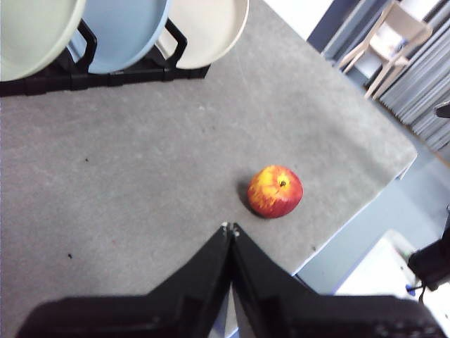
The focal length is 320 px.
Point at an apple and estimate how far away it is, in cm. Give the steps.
Position in the image: (275, 188)
Edge pixels: (255, 211), (293, 172)
Apparent size = sqrt((293 - 255)**2 + (211 - 172)**2) = 54 px
Real size ~ 7.6 cm
Distance from the camera = focal length * real size / apparent size = 320 * 7.6 / 54 = 45.0 cm
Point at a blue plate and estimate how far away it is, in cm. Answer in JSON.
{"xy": [127, 27], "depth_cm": 43.0}
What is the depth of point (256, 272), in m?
0.089
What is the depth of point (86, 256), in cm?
31.8
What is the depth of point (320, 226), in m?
0.512
